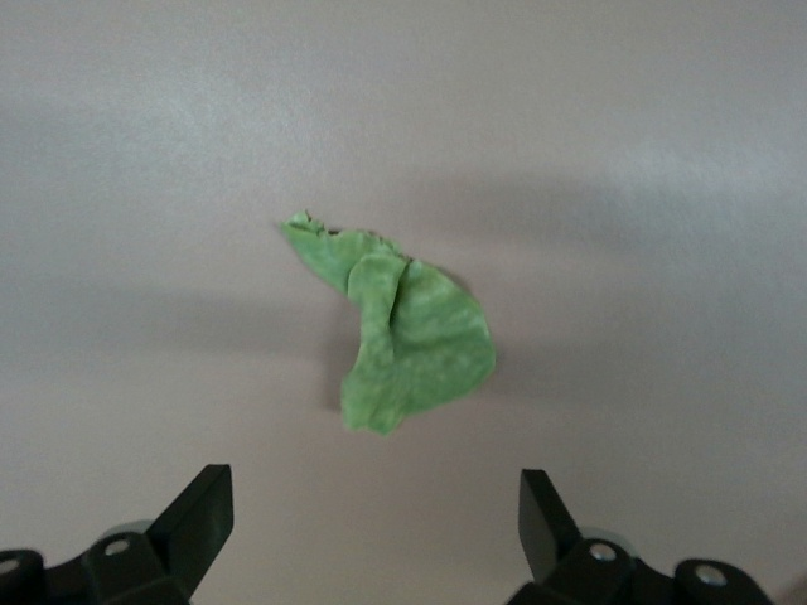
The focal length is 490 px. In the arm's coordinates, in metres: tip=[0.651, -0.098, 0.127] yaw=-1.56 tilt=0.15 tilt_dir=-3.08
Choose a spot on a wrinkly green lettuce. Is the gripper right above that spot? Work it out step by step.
Wrinkly green lettuce: pixel (426, 352)
Where the gripper would land: (387, 373)
Error right in the image: about 0.022 m
Error up in the image: about 0.009 m
Image right, in the arm's axes = (cos(yaw), sin(yaw)) = (cos(-1.56), sin(-1.56)) = (0.011, -1.000)
Image up, in the arm's axes = (-sin(yaw), cos(yaw)) = (1.000, 0.011)
Move = error right * image right + error up * image up = 0.022 * (0.011, -1.000) + 0.009 * (1.000, 0.011) = (0.009, -0.022) m
Target = tip + move = (0.651, -0.098) + (0.009, -0.022) = (0.660, -0.120) m
Distance to move = sqrt(0.009^2 + (-0.022)^2) = 0.024 m
Lined up (within 0.02 m)? 0.024 >= 0.02, so no
